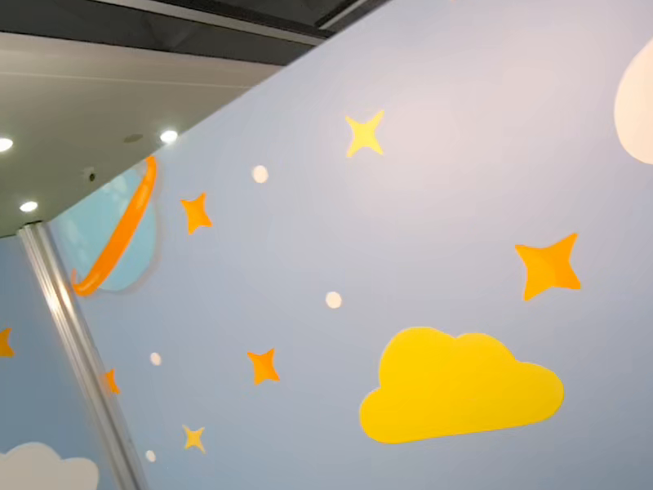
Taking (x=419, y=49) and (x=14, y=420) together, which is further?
(x=14, y=420)

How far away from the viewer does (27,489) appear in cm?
81.6

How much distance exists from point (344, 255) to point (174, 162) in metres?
0.271

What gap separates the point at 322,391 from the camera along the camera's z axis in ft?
2.285

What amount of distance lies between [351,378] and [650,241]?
0.356m

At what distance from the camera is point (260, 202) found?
69.0 cm

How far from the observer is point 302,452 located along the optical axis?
733 mm

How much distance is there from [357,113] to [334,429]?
36.9 centimetres

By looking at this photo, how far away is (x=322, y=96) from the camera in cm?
62.4

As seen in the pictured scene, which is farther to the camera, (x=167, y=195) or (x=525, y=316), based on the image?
(x=167, y=195)

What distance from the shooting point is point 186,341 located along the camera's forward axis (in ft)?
2.628

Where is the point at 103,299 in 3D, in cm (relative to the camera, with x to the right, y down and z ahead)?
(-34.7, 8.0, 87.4)

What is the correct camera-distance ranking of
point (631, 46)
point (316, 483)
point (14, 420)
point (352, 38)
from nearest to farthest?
point (631, 46) → point (352, 38) → point (316, 483) → point (14, 420)

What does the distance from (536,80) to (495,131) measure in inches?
2.20

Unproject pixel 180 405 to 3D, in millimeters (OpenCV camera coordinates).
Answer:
(-218, 227, 832)

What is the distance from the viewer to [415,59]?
1.857 ft

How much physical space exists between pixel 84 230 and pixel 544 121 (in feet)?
2.232

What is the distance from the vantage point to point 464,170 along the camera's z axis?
1.839ft

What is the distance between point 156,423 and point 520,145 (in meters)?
0.670

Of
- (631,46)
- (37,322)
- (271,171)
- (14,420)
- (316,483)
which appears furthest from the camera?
(37,322)

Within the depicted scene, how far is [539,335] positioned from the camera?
1.809ft

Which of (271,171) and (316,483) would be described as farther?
(316,483)

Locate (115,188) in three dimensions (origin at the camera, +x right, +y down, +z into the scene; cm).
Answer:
(-30.2, -7.6, 81.4)
